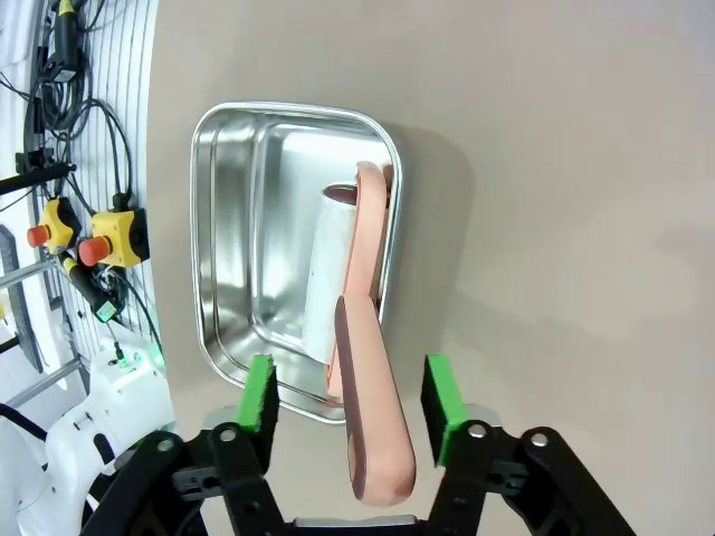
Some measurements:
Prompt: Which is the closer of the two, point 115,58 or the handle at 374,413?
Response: The handle at 374,413

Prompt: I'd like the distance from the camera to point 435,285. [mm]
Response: 251 millimetres

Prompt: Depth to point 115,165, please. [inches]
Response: 20.9 inches

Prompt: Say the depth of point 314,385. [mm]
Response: 268 millimetres

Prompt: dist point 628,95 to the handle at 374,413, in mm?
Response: 204 millimetres

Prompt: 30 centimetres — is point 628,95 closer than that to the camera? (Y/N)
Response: Y

